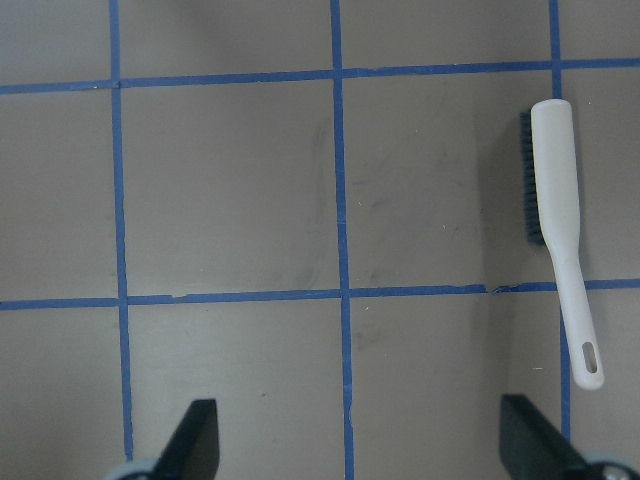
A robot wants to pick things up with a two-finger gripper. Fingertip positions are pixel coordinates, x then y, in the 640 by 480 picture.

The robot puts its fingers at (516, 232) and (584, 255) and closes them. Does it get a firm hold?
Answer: Yes

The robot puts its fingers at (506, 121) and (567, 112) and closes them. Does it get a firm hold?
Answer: No

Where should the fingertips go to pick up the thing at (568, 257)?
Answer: [[523, 245], [584, 238]]

